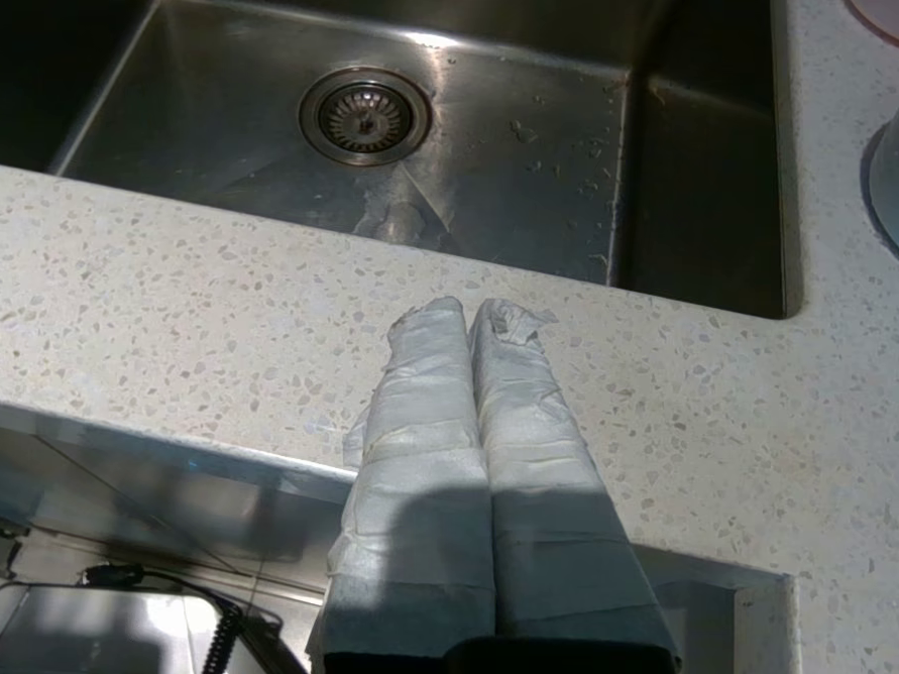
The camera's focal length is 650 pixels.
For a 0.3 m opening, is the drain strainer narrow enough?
Yes.

